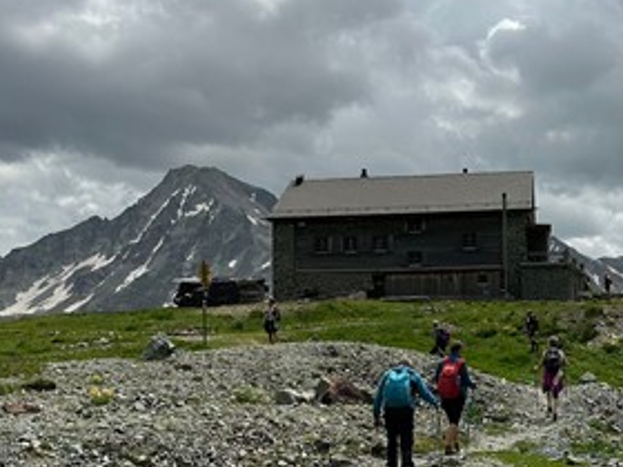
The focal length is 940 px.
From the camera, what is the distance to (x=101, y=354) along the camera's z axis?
56.4 meters

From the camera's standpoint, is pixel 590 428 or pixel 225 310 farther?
pixel 225 310

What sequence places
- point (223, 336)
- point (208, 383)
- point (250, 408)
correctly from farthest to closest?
point (223, 336)
point (208, 383)
point (250, 408)

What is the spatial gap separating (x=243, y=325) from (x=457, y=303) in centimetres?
1962

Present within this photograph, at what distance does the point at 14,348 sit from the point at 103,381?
2652 cm

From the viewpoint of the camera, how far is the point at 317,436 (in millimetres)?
28116

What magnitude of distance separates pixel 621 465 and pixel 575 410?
13.1 metres

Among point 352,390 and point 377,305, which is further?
point 377,305

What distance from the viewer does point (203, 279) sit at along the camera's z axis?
5900cm

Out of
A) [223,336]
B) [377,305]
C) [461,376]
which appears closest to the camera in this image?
[461,376]

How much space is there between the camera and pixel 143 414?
30021 mm

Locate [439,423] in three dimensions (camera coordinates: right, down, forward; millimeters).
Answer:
(4590, 6862, 33297)

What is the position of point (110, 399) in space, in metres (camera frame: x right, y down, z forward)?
(-7.06, 5.91, 34.30)

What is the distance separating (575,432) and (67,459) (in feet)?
64.4

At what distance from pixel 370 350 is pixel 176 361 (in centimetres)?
980

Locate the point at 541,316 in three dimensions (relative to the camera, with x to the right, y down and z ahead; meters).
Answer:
(16.05, 5.83, 64.11)

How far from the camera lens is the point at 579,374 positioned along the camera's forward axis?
49357 mm

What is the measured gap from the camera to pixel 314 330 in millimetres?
65602

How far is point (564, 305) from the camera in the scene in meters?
71.8

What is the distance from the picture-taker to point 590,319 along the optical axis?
205 feet

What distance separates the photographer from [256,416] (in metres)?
29.8

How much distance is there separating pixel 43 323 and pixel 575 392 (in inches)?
2080
